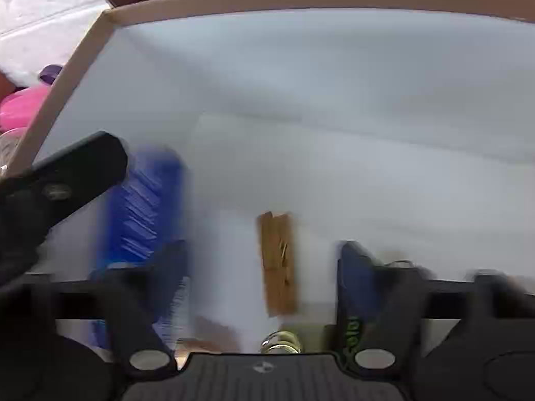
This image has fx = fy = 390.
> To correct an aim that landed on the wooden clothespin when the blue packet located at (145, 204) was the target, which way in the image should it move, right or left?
left
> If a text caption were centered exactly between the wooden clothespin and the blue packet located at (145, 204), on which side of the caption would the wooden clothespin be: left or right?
right
